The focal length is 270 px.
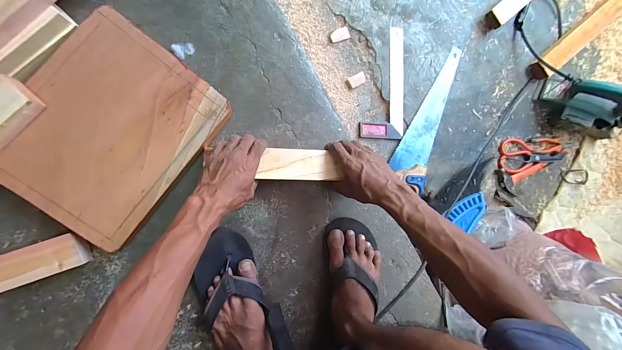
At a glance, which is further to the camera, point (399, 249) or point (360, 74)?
point (360, 74)

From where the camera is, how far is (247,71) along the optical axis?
20.34 inches

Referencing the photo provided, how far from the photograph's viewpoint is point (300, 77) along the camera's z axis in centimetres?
53.6

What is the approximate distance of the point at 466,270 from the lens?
13.23 inches

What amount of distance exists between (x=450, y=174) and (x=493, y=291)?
0.48m

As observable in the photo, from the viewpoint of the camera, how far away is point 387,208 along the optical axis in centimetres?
42.3

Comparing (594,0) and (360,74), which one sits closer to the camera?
(360,74)

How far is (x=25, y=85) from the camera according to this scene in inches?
16.08

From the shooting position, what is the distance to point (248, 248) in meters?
0.51

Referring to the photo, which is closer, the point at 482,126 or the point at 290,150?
the point at 290,150

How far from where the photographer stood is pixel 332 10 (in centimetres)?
68.7

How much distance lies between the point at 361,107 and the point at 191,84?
41.2 cm

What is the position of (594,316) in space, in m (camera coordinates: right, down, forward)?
(0.452, 0.226, 0.423)

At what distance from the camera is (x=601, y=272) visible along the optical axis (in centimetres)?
53.9

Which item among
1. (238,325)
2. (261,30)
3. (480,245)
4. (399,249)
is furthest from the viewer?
(399,249)

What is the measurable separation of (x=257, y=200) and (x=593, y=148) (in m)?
1.04

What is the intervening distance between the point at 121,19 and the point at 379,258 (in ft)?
2.06

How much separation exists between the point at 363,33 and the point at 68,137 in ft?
2.20

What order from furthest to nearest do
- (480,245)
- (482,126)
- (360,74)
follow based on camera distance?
(482,126)
(360,74)
(480,245)

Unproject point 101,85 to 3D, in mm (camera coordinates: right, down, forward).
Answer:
(-341, -146, 432)

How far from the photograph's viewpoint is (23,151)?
0.41 metres

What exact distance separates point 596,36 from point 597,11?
69 millimetres

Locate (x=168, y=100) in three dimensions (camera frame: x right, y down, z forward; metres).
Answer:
(-0.243, -0.128, 0.453)
